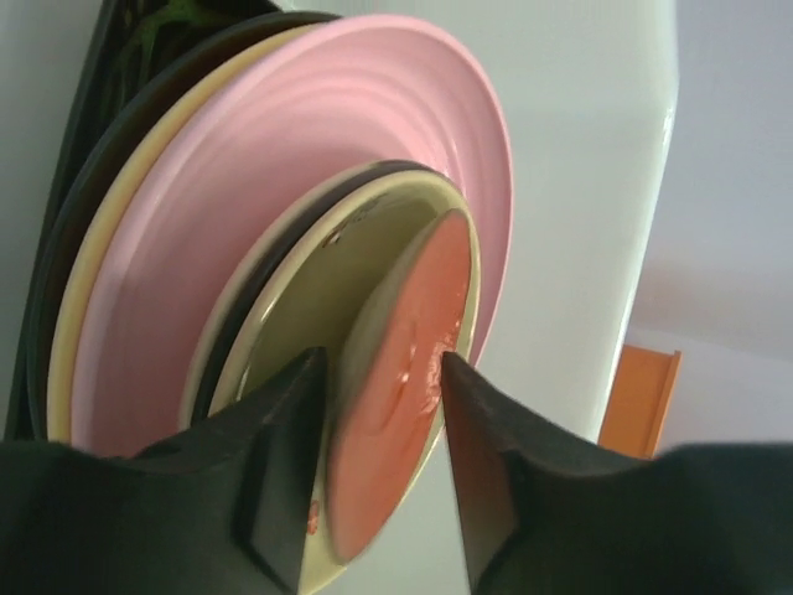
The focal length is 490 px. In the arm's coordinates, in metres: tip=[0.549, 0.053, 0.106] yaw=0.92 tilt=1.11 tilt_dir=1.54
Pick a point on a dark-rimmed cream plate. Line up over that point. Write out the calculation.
Dark-rimmed cream plate: at (322, 285)
Spot straight below the gripper: (382, 360)
Offset right in the image ≈ -0.020 m
Offset up in the image ≈ 0.028 m
Image right, in the arm's axes = (cos(yaw), sin(yaw)) = (cos(0.92), sin(0.92)) = (0.606, 0.796)
Image up, in the arm's axes = (-sin(yaw), cos(yaw)) = (-0.796, 0.606)
Move = offset right × image right + offset up × image up = -0.020 × (0.606, 0.796) + 0.028 × (-0.796, 0.606) = (-0.034, 0.001) m
Goal = tip + move = (0.549, 0.053) + (-0.034, 0.001) = (0.515, 0.054) m
Length of the move = √((-0.034)² + 0.001²) = 0.034 m
Already lined up (within 0.02 m)? 0.034 ≥ 0.02, so no
